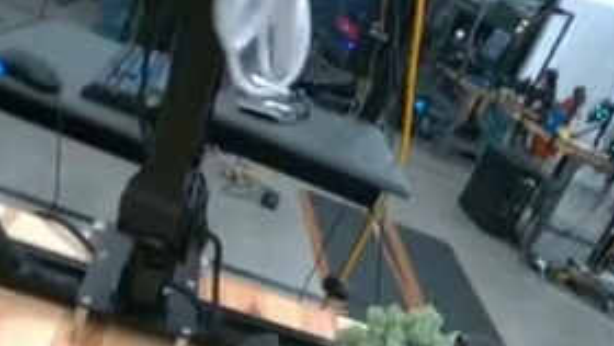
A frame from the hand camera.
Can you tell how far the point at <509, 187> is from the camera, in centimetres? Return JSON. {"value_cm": 505.2}
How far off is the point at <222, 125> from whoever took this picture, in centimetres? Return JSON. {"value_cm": 117.0}
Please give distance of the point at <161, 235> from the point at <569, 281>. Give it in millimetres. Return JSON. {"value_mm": 4504}
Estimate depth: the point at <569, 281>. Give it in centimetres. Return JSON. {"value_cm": 473.3}
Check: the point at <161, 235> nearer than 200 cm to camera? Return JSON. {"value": true}
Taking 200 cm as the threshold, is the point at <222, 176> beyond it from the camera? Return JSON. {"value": true}
